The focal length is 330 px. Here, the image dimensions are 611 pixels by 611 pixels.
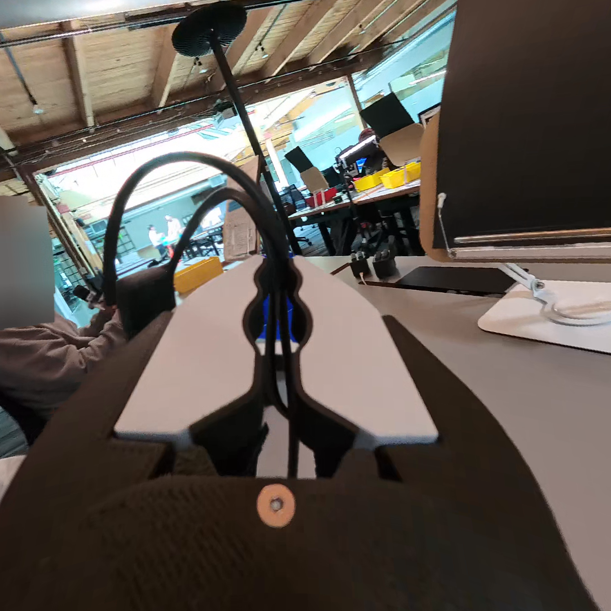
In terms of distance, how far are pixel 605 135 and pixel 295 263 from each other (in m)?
0.412

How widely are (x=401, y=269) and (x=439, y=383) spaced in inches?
33.75

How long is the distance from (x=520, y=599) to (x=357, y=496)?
2.2cm

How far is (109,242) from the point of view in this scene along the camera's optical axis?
203 millimetres

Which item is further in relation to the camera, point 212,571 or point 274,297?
point 274,297

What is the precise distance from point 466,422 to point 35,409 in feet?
4.154

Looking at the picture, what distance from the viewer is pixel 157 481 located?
0.054 metres

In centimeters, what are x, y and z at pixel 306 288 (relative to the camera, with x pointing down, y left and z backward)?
(-0.6, 0.0, -10.9)

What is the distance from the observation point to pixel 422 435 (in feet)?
0.229

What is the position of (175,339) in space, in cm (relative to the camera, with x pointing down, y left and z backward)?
(0.8, 3.5, -8.5)

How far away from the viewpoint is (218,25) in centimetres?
152.2

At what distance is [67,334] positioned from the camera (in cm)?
99.3

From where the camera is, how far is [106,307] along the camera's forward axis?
107.8 centimetres

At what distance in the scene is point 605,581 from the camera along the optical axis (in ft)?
0.846

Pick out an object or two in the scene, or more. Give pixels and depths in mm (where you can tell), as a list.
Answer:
- cable [183, 157]
- white stand [586, 314]: 475 mm

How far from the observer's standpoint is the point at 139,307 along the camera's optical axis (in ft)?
0.812

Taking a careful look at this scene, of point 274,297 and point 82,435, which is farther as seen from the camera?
point 274,297
